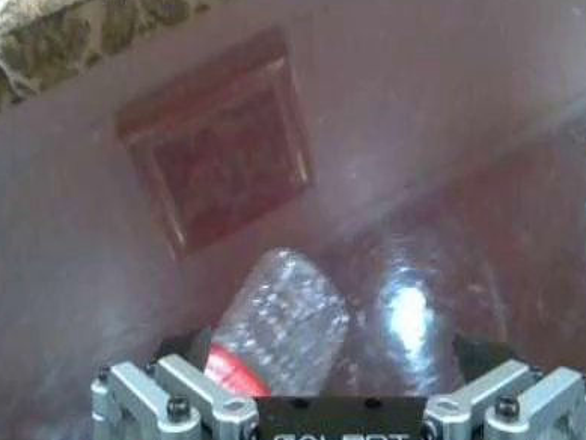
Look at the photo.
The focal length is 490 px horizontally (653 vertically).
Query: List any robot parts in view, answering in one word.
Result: Gripper
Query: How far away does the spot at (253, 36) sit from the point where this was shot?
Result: 575 mm
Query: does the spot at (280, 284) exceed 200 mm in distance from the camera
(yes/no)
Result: yes
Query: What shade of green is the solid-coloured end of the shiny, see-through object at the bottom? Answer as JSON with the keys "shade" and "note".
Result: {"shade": null, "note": "That end is red, not green."}
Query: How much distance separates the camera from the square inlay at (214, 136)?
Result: 491 mm
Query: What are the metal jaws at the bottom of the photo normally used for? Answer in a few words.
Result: Grasping and holding objects
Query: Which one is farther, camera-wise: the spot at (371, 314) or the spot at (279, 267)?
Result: the spot at (371, 314)
